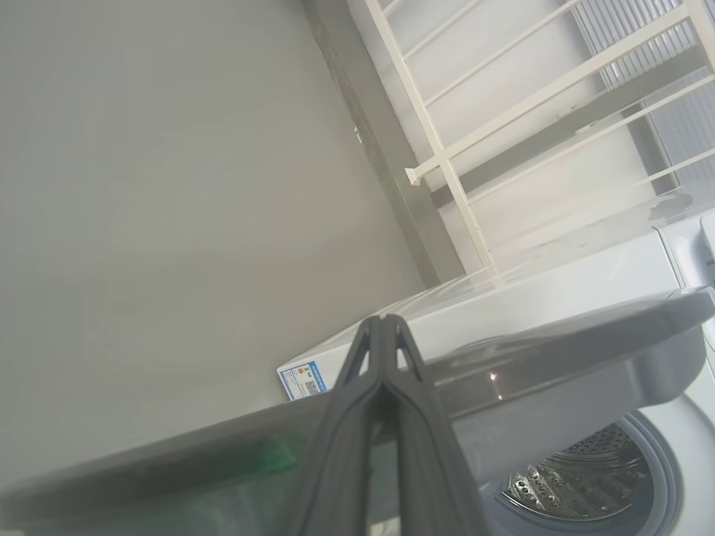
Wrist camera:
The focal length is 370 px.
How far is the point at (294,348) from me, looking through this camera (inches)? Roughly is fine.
31 in
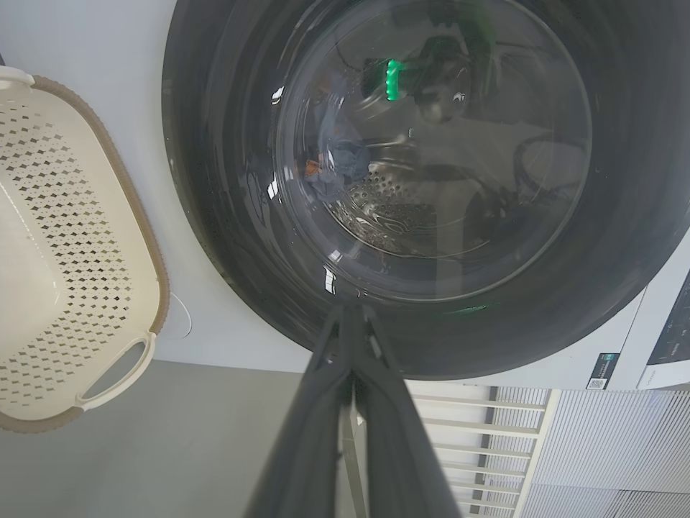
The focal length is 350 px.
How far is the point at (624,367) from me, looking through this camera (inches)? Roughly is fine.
15 in
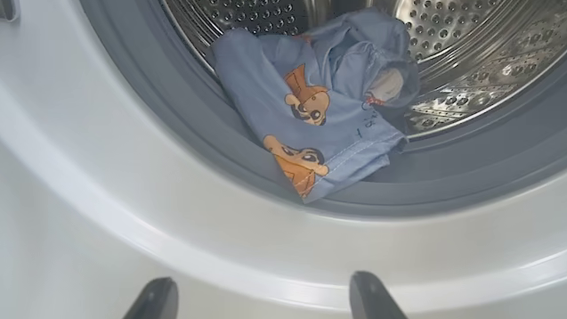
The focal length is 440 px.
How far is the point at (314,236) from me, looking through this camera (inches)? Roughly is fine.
12 in
